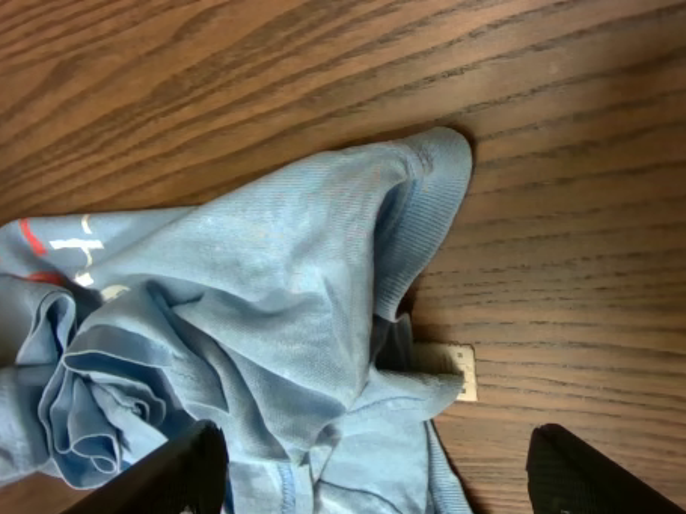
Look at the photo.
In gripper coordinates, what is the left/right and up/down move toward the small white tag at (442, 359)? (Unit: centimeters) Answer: right: 2.6, down: 4.2
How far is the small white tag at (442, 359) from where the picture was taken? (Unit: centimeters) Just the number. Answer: 19.4
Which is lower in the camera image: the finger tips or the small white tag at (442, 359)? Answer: the finger tips
